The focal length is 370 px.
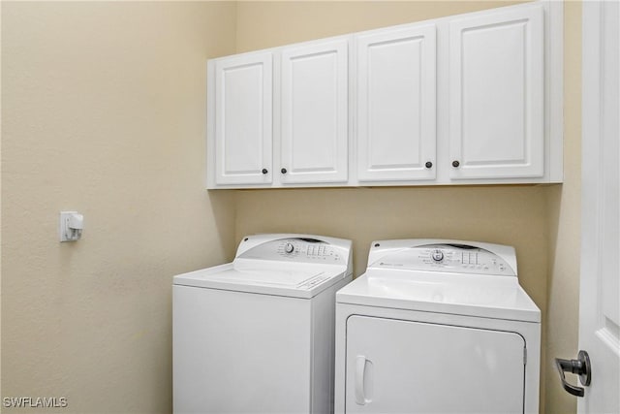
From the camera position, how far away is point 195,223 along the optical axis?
78.2 inches

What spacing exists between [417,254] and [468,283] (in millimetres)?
269

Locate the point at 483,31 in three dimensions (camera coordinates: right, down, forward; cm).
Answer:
(71, -72, 151)

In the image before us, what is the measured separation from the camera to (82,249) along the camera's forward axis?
1.41 m

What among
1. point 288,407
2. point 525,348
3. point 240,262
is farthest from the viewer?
point 240,262

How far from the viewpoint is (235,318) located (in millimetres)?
1546

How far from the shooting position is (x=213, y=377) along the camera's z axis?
1.59 m

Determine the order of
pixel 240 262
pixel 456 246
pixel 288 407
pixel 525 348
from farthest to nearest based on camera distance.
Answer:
1. pixel 240 262
2. pixel 456 246
3. pixel 288 407
4. pixel 525 348

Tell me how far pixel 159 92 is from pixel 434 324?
5.11ft

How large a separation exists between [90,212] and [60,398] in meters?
0.68

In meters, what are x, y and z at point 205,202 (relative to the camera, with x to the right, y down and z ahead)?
(-0.59, -0.03, 2.07)

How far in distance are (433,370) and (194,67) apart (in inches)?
71.3

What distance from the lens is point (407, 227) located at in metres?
1.95

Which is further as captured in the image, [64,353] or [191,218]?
[191,218]

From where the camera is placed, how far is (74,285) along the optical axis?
1.38 metres

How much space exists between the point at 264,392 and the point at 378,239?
95 cm

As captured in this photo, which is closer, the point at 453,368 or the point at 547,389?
the point at 453,368

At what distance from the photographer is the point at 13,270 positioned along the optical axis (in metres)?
1.19

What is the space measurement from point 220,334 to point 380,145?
43.0 inches

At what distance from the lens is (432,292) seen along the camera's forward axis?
4.69ft

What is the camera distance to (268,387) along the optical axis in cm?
147

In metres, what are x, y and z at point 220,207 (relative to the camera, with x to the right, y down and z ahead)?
(-0.54, 0.01, 2.21)

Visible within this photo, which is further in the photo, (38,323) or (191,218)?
(191,218)
